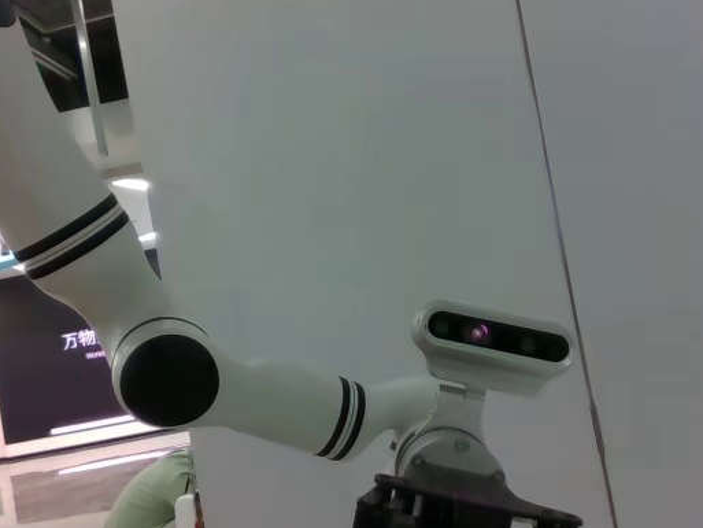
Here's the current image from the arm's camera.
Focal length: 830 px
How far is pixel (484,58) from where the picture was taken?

30.4 in.

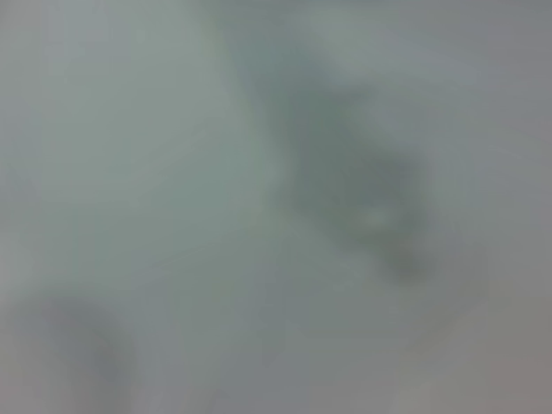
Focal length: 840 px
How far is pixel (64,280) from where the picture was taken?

15.5 in.

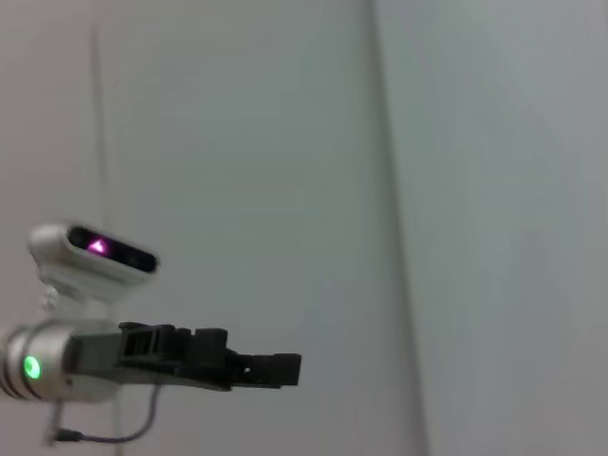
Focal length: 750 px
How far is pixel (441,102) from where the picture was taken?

32.4 in.

